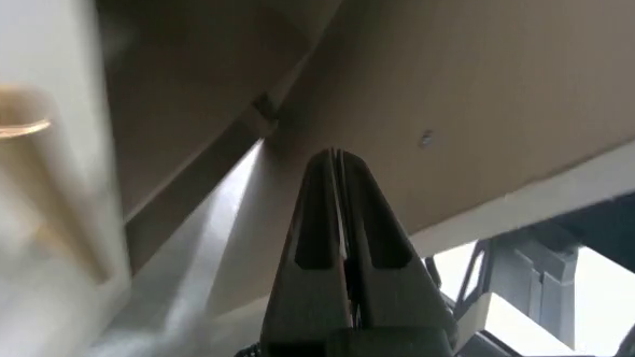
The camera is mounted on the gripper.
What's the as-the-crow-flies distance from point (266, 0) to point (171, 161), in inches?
11.6 in
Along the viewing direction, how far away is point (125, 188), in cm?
33.8 cm
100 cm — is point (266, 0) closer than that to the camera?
yep
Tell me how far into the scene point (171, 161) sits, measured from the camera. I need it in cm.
37.1 cm
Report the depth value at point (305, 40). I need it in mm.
543 mm
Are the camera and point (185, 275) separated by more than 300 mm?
yep
